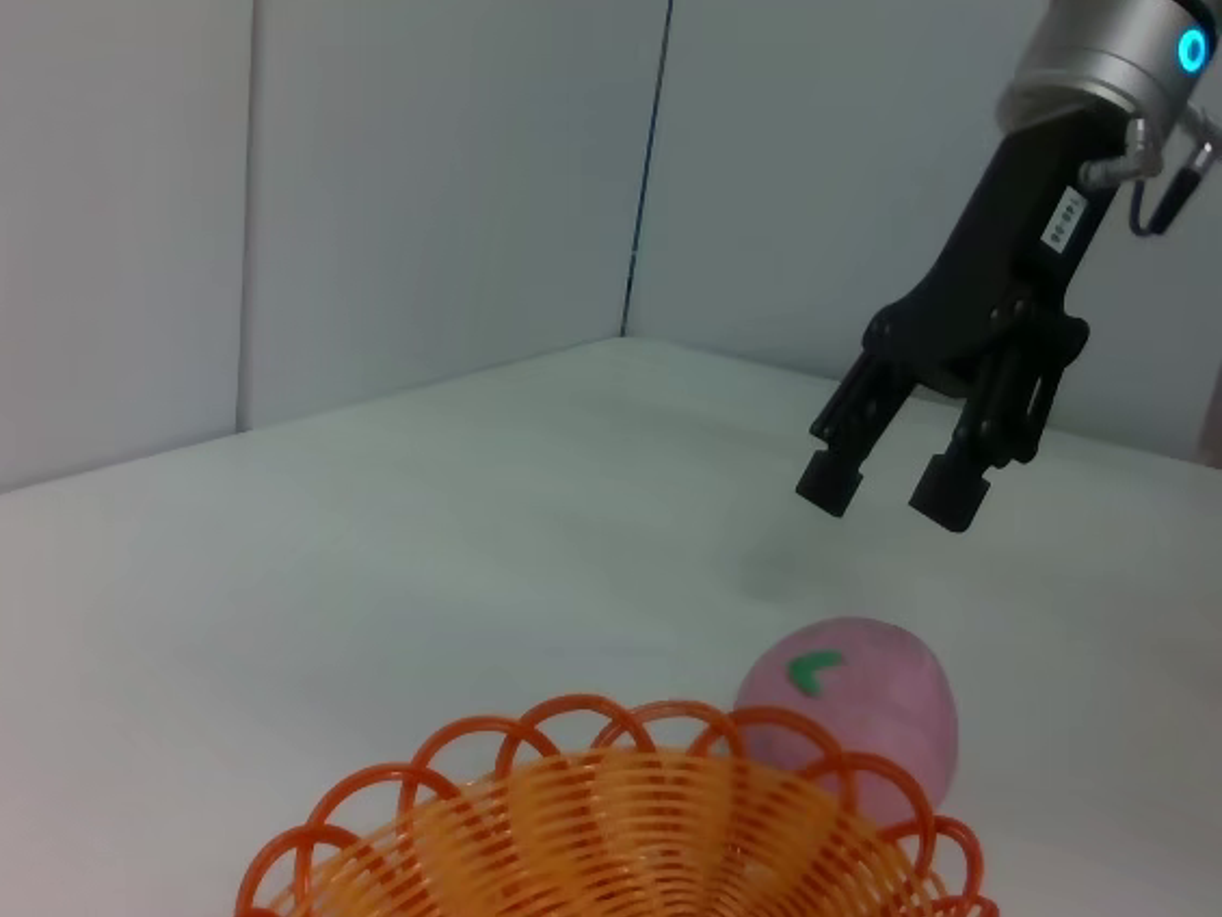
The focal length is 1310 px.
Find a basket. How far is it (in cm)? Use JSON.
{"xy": [639, 857], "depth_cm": 32.6}
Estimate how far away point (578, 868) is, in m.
0.318
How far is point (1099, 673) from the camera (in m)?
0.479
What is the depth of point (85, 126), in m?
0.514
